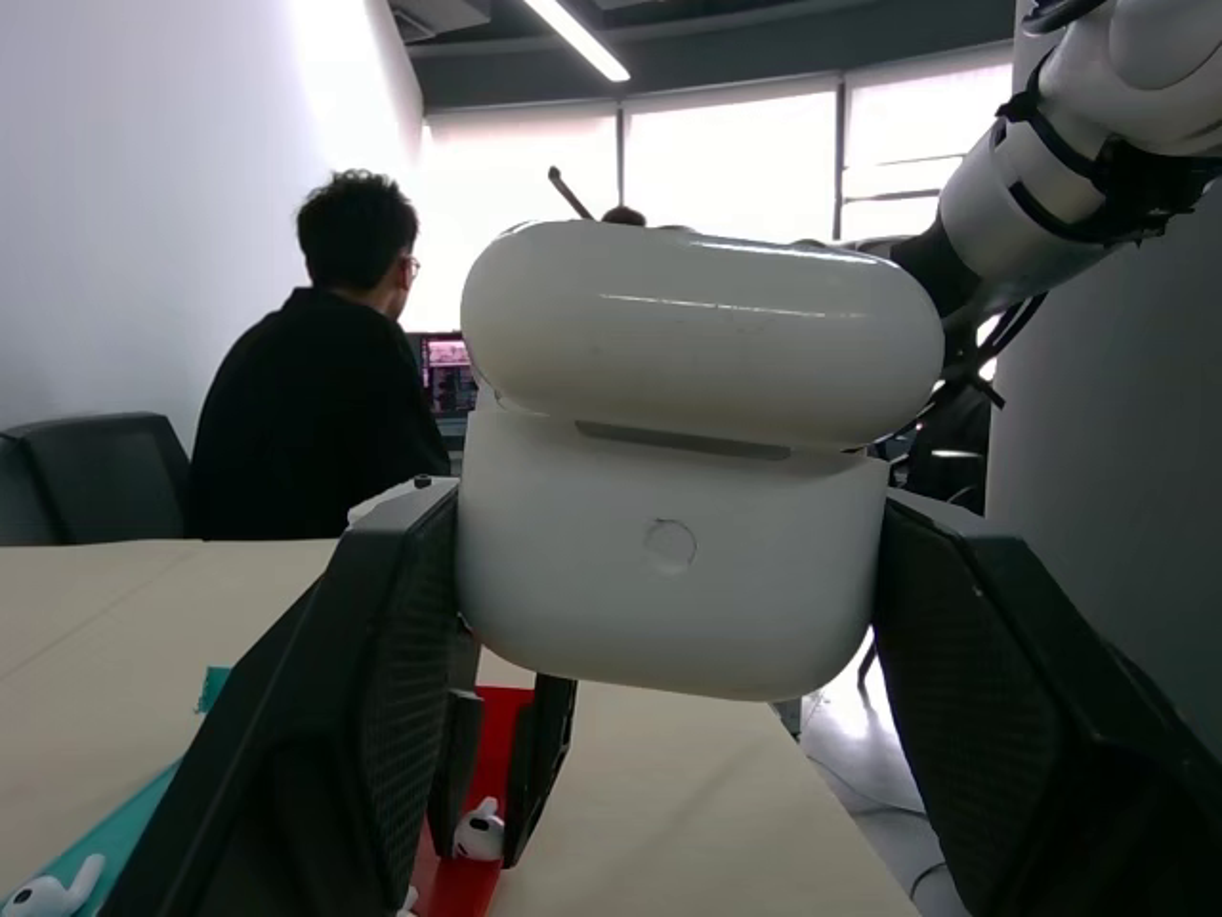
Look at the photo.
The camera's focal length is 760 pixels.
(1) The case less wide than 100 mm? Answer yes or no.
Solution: Yes
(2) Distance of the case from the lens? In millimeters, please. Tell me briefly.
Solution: Its depth is about 84 mm.
